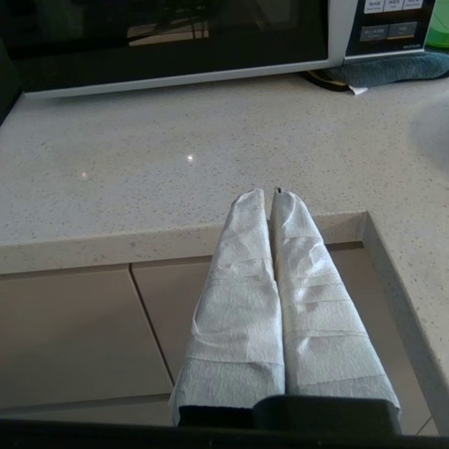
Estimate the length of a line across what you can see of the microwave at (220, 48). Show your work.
Real size ≈ 47.4 cm
Endpoints: (5, 48), (423, 48)
Size in the image = 423 − 5 = 418 px
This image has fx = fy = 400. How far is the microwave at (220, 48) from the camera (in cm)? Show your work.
Distance from the camera = focal length × real size / size in the image = 400 × 47.4 / 418 = 45.4 cm
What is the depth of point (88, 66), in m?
0.454
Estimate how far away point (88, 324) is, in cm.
41.1
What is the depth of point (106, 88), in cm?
47.3
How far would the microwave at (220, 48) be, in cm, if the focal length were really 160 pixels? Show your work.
Distance from the camera = focal length × real size / size in the image = 160 × 47.4 / 418 = 18.1 cm
